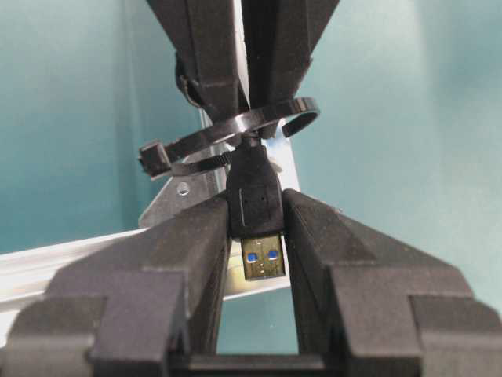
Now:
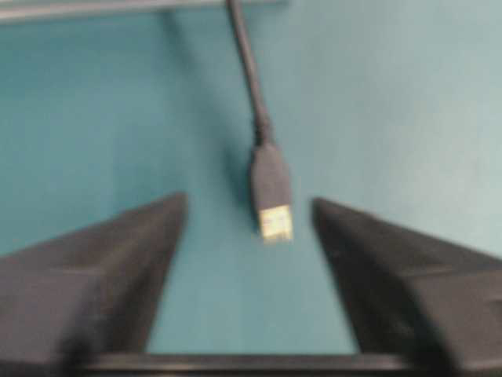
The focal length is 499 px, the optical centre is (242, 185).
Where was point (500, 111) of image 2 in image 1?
out of view
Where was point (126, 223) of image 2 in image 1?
on the gripper
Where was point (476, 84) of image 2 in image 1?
out of view
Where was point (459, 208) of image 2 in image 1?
out of view
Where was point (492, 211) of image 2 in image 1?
out of view
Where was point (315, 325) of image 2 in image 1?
out of view
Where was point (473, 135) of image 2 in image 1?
out of view
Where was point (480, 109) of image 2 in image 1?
out of view
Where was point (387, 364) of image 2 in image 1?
on the gripper
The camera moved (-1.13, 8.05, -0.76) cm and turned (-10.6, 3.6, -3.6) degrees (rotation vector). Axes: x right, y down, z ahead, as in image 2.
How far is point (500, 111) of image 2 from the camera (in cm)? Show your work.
Match in image 1: out of view, so can't triangulate
Depth by eye: about 23.9 cm
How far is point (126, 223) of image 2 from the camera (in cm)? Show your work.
Match in image 1: it moves with the camera, so can't triangulate
Depth by eye: about 13.1 cm
